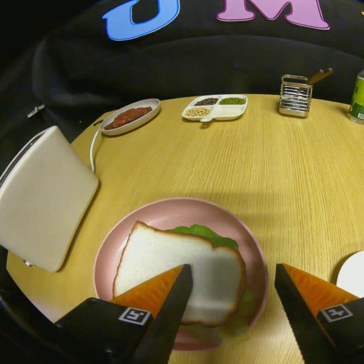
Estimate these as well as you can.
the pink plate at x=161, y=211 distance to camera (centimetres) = 24
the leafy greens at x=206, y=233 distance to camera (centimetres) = 20
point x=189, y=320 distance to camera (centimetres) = 12
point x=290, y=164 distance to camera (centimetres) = 26
